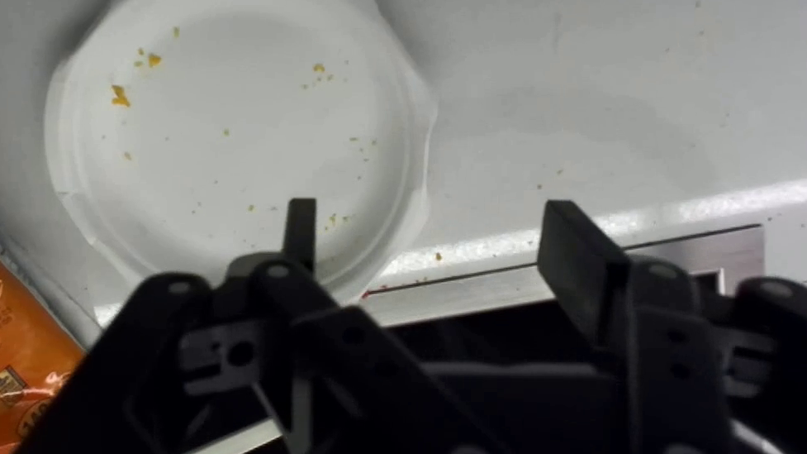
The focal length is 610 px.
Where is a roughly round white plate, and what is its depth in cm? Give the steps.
Location: (240, 101)
Endpoints: (49, 94), (427, 135)
Apparent span = sqrt((427 - 49)^2 + (135 - 94)^2) = 380 px
True span ≈ 14.2 cm
Distance from the camera = focal length * true span / apparent span = 610 * 14.2 / 380 = 22.8 cm
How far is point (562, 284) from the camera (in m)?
0.150
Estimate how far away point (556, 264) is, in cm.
15.4
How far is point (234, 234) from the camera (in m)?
0.251
